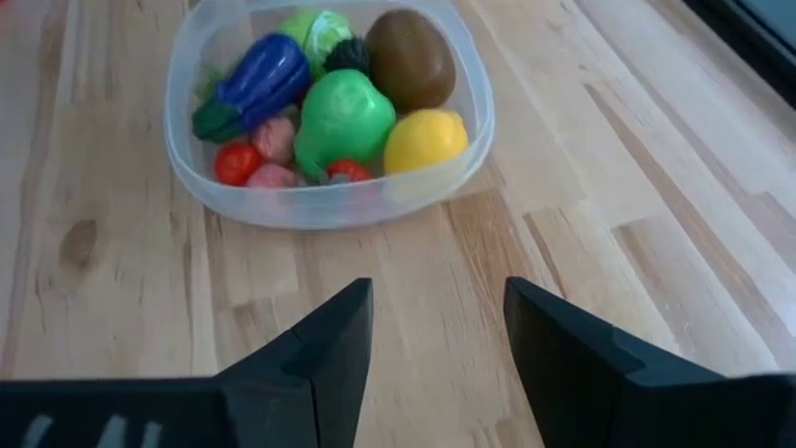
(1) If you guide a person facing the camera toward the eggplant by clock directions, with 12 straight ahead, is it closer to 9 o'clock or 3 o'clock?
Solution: 3 o'clock
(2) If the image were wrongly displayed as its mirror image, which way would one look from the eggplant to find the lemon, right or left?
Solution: left
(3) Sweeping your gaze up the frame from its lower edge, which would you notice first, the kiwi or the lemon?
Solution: the lemon
